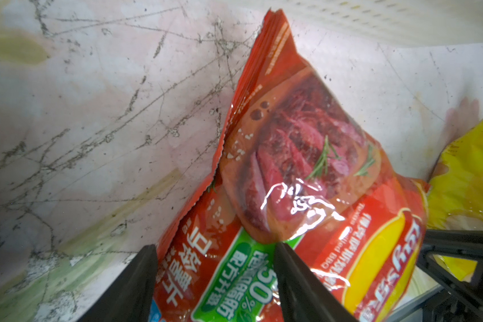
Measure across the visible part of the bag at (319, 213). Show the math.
Physical span ≈ 13.7 cm
Opposite edges: (213, 164), (415, 259)
Apparent span = √((415 − 213)² + (259 − 164)²) = 223 px
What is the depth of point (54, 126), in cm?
10.9
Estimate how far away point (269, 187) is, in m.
0.093
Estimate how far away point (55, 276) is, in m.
0.115
